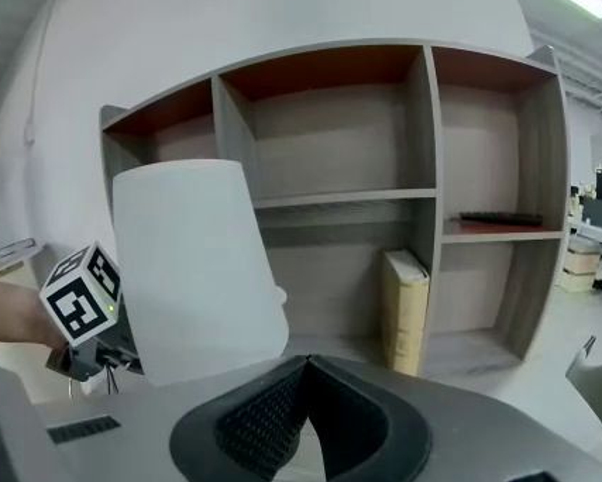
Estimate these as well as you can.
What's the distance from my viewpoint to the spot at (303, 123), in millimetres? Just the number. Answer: 397
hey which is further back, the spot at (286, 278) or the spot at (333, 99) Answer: spot at (286, 278)
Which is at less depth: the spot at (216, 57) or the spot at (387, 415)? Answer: spot at (387, 415)
